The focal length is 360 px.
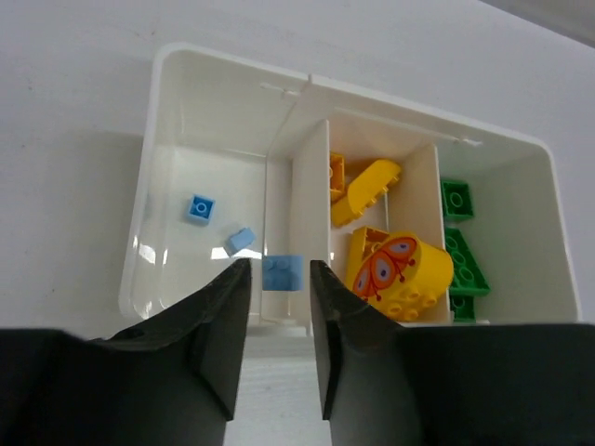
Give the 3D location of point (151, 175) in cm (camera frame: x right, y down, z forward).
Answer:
(-6.8, -2.4, 16.5)

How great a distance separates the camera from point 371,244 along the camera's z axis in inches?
10.80

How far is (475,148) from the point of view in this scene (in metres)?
0.271

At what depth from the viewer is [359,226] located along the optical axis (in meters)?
0.298

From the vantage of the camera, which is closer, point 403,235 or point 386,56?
point 403,235

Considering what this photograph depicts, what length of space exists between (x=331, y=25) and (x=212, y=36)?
12.0cm

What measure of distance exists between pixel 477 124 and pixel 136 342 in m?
0.255

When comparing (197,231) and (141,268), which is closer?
(141,268)

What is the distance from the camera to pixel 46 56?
0.245 meters

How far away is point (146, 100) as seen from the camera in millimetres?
263

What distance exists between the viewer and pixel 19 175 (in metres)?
0.222

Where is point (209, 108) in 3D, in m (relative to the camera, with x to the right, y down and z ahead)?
(-0.056, -0.074, 0.224)

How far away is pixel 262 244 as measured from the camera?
26.6cm

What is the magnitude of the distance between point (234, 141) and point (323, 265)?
0.515 ft

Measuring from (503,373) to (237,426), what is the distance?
0.241 meters

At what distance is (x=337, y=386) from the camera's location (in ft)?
0.246

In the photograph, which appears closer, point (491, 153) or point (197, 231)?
point (197, 231)

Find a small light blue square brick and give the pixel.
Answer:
(283, 272)
